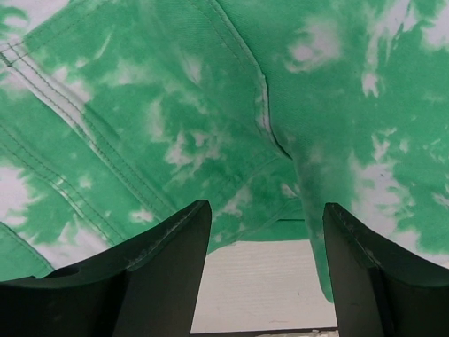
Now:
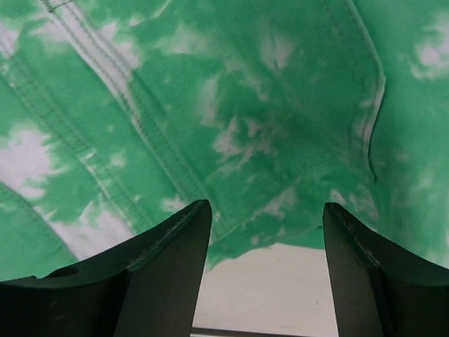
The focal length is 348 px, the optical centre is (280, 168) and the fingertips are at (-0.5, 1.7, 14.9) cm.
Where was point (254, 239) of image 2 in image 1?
[217, 237]
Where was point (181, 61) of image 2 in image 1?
[126, 90]
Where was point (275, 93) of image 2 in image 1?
[211, 105]
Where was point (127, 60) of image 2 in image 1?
[80, 96]
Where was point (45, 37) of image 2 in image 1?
[7, 87]
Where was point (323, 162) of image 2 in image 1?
[267, 160]
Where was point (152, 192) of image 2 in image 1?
[120, 206]
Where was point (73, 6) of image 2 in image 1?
[28, 59]
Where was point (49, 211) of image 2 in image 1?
[32, 235]
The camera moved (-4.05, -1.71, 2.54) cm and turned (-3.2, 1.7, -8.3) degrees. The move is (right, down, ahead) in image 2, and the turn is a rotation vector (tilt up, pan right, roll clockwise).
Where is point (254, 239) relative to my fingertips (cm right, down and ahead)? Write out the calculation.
In image 1: (217, 237)
Lens distortion: small
Corrected for the turn = (217, 237) rotated by (3.2, -1.7, 8.3) degrees = (199, 207)
Disparity in x = 199 - 254 = -55 px
Pixels from centre = 199 - 280 = -81 px
Depth = (focal length * move right - pixels from centre * move ahead) / disparity = (348 * (-4.05) - (-81) * 2.54) / (-55) = (-1409.4 - (-205.74)) / (-55) = -1203.66 / (-55) = 21.9 cm
Right of the camera = (x - centre x) * depth / focal length = (254 - 280) * 21.9 / 348 = -1.6 cm
Down from the camera = (y - centre y) * depth / focal length = (239 - 168) * 21.9 / 348 = 4.5 cm
From the fingertips = (right, down, depth) - fingertips = (-1.6, 4.5, 21.9) - (-0.5, 1.7, 14.9) = (-1.1, 2.8, 7.0) cm
Would the fingertips close on that exact spot? no
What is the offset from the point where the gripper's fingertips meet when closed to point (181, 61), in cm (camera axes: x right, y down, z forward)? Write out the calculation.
In image 1: (126, 90)
Lens distortion: small
Corrected for the turn = (126, 90) rotated by (3.2, -1.7, 8.3) degrees = (126, 45)
Disparity in x = 126 - 181 = -55 px
Pixels from centre = 126 - 280 = -154 px
Depth = (focal length * move right - pixels from centre * move ahead) / disparity = (348 * (-4.05) - (-154) * 2.54) / (-55) = (-1409.4 - (-391.16)) / (-55) = -1018.24 / (-55) = 18.5 cm
Right of the camera = (x - centre x) * depth / focal length = (181 - 280) * 18.5 / 348 = -5.3 cm
Down from the camera = (y - centre y) * depth / focal length = (61 - 168) * 18.5 / 348 = -5.7 cm
From the fingertips = (right, down, depth) - fingertips = (-5.3, -5.7, 18.5) - (-0.5, 1.7, 14.9) = (-4.8, -7.4, 3.6) cm
Would the fingertips close on that exact spot? no
